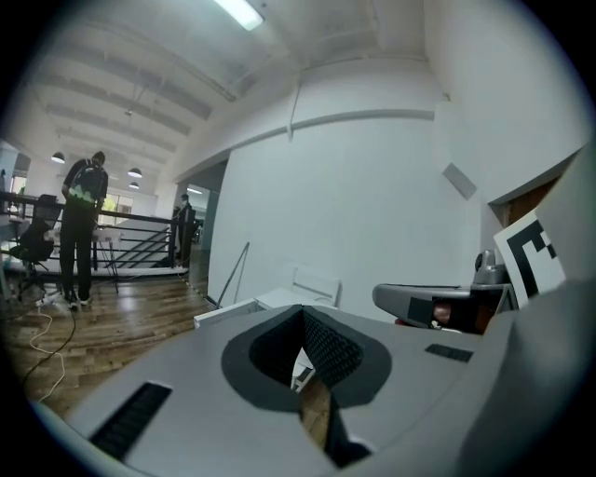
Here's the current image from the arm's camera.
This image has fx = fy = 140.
How far back from the lens is the long-handled mop @ x=233, y=271 in centimetres? Answer in JSON.
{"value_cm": 121.7}
The plain white wall @ x=354, y=204 is how far from the camera in centimetres? Answer in JSON.
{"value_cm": 85.7}
Distance of the white box-shaped microwave @ x=278, y=300 relative to the surface at x=329, y=226 in centimetres? Answer in JSON.
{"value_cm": 56.5}
What's the camera depth reading for the white box-shaped microwave @ x=278, y=300 in centimetres? Answer in JSON.
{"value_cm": 78.7}
Which is farther out, the surface at x=294, y=212 or the surface at x=270, y=148? Answer in JSON.
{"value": "surface at x=270, y=148"}
depth check: the surface at x=293, y=315 vs the surface at x=215, y=260, which is farther
Answer in JSON.
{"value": "surface at x=215, y=260"}
